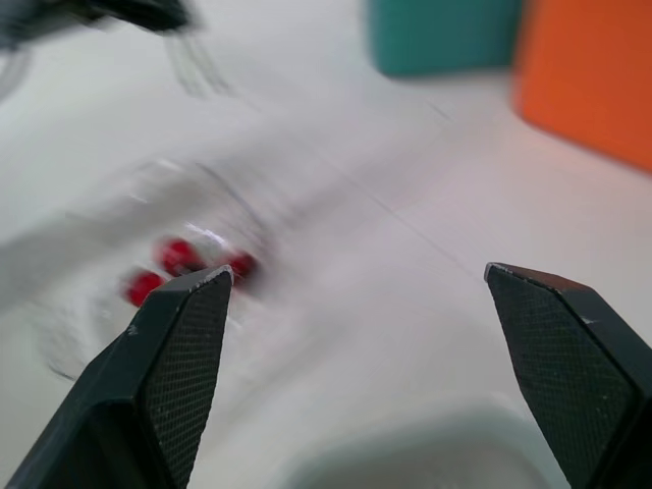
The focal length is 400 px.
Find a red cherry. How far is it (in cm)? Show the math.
Pixel: (177, 257)
Endpoints: (157, 262), (197, 250)
Span in pixels = sqrt((197 - 157)^2 + (262 - 250)^2) = 42 px
Real span: about 3.4 cm
Distance = focal length * real span / span in pixels = 400 * 3.4 / 42 = 32.4 cm
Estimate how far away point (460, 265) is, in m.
0.32
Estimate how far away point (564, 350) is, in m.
0.07
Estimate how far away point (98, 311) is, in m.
0.33
